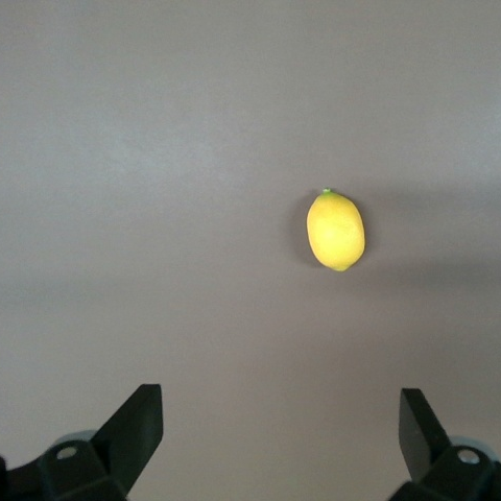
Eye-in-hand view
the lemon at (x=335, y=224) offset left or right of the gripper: 4 cm right
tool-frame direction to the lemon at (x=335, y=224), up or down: up
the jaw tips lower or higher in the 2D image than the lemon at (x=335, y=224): lower
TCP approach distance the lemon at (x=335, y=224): 28 cm
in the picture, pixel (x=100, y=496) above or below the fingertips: below
